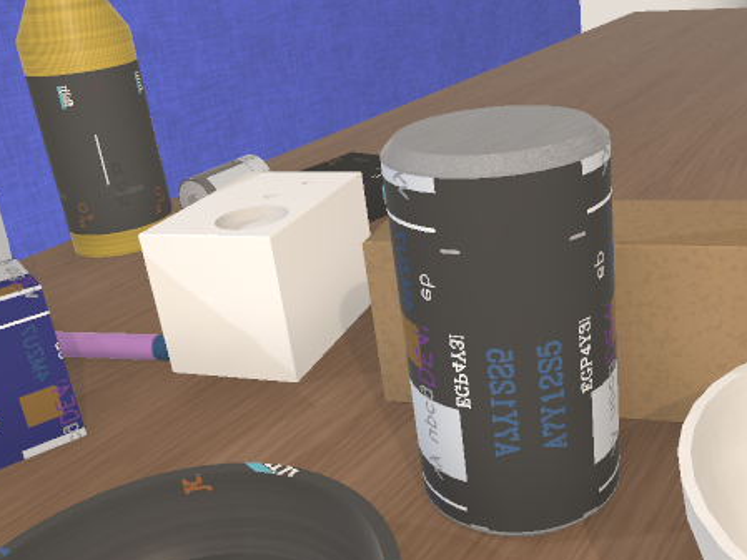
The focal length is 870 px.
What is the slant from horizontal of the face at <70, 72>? About 89 deg.
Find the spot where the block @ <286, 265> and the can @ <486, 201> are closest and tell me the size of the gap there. About 9 cm.
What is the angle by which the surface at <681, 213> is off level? About 0 deg.
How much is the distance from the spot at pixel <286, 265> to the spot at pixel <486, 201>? About 16 cm.
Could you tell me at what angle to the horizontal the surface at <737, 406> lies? About 82 deg.
